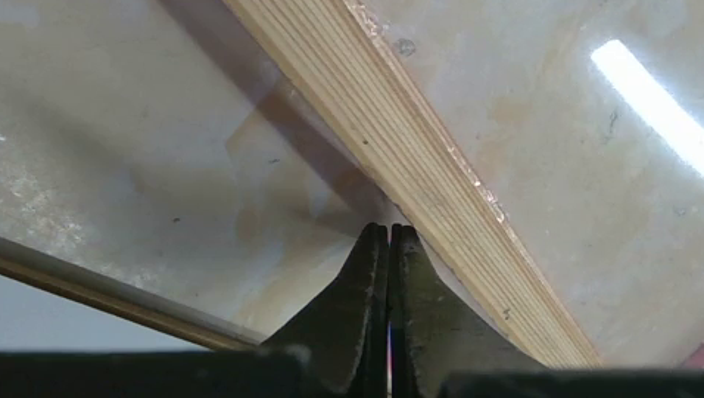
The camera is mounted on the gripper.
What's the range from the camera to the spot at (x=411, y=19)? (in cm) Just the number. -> 13.1
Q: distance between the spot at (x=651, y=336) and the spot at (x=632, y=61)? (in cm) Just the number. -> 11.3
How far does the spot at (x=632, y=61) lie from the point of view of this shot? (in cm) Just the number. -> 15.9
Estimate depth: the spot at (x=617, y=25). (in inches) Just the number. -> 6.0
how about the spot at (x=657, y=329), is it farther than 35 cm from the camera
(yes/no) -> no
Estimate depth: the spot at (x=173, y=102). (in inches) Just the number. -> 4.8
